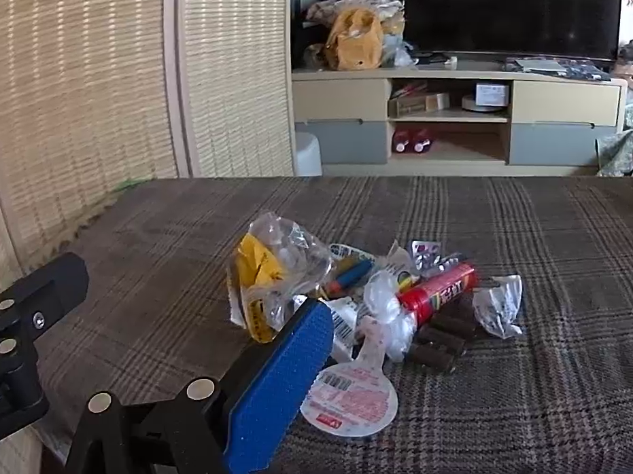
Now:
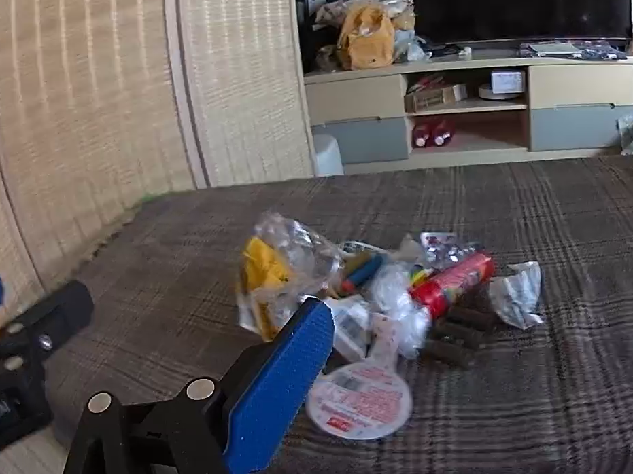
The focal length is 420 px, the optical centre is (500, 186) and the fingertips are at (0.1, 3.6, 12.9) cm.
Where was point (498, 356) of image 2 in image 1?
[478, 363]
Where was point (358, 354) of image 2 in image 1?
[345, 355]
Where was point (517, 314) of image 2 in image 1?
[499, 324]
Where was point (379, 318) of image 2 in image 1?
[368, 321]
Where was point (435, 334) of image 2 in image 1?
[420, 339]
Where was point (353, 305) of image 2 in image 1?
[342, 306]
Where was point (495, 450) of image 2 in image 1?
[477, 451]
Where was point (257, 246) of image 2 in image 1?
[250, 243]
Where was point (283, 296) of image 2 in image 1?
[276, 294]
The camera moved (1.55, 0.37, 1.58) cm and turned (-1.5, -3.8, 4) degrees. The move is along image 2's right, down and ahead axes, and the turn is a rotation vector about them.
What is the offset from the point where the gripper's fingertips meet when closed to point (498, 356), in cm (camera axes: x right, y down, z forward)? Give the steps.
Match in image 1: (478, 363)
Lens distortion: small
Without the rotation = (478, 363) rotated by (1.5, 3.8, -4) degrees = (518, 350)
Parallax in x = 518 - 498 = 20 px
Pixels from centre = 518 - 500 = 18 px
Depth = (focal length * move right - pixels from centre * move ahead) / parallax = (420 * 1.55 - 18 * 1.58) / 20 = (651 - 28.44) / 20 = 622.56 / 20 = 31.1 cm
Right of the camera ~ -0.2 cm
Down from the camera ~ 13.4 cm
From the fingertips = (right, down, depth) - fingertips = (-0.2, 13.4, 31.1) - (0.1, 3.6, 12.9) = (-0.3, 9.8, 18.2) cm
Between the fingers? no
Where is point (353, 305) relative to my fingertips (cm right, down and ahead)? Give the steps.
Match in image 1: (342, 306)
Lens distortion: large, but it mostly cancels out here
Without the rotation = (342, 306) rotated by (1.5, 3.8, -4) degrees = (382, 301)
Parallax in x = 382 - 353 = 29 px
Pixels from centre = 382 - 500 = -118 px
Depth = (focal length * move right - pixels from centre * move ahead) / parallax = (420 * 1.55 - (-118) * 1.58) / 29 = (651 - (-186.44)) / 29 = 837.44 / 29 = 28.9 cm
Right of the camera ~ -10.9 cm
Down from the camera ~ 8.8 cm
From the fingertips = (right, down, depth) - fingertips = (-10.9, 8.8, 28.9) - (0.1, 3.6, 12.9) = (-11.0, 5.2, 16.0) cm
Between the fingers? no
